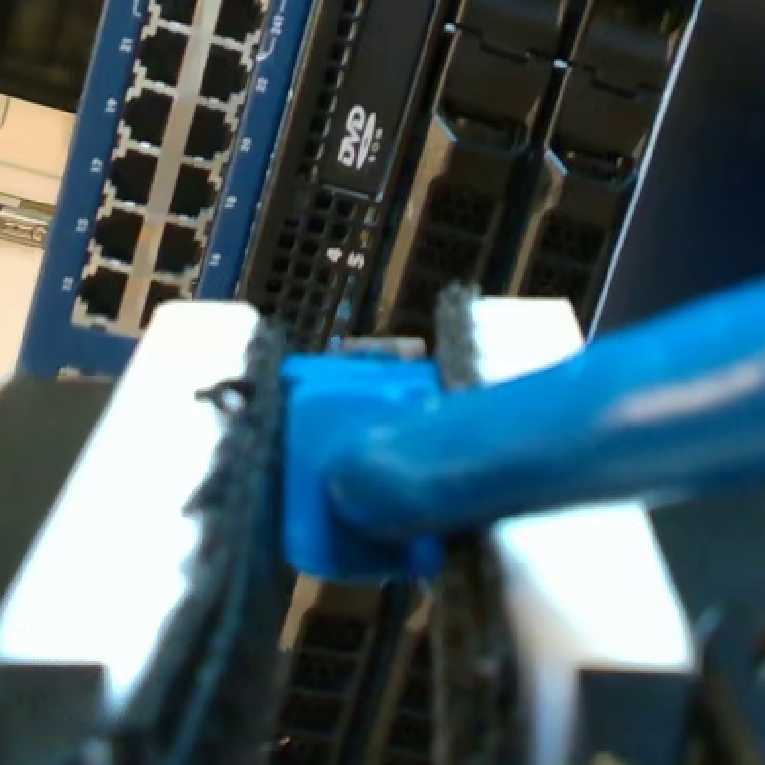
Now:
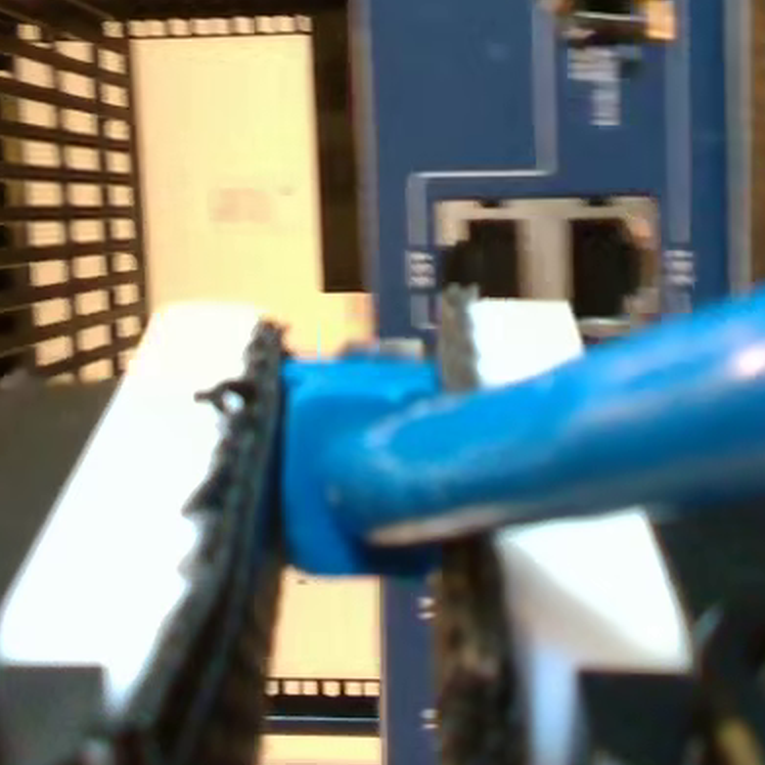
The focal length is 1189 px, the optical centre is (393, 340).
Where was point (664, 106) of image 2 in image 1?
out of view
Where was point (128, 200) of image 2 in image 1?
out of view
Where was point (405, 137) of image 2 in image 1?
out of view
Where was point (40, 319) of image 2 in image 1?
out of view
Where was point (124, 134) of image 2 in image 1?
out of view
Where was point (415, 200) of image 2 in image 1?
out of view
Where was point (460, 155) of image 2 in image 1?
out of view
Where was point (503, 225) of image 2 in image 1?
out of view
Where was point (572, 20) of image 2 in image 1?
out of view
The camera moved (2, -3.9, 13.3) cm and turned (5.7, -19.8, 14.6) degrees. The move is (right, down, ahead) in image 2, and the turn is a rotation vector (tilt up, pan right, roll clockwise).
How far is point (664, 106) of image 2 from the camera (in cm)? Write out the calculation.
In image 1: out of view, so can't triangulate
Estimated depth ≈ 14.3 cm
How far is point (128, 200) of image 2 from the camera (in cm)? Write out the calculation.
In image 1: out of view, so can't triangulate
Estimated depth ≈ 53.7 cm
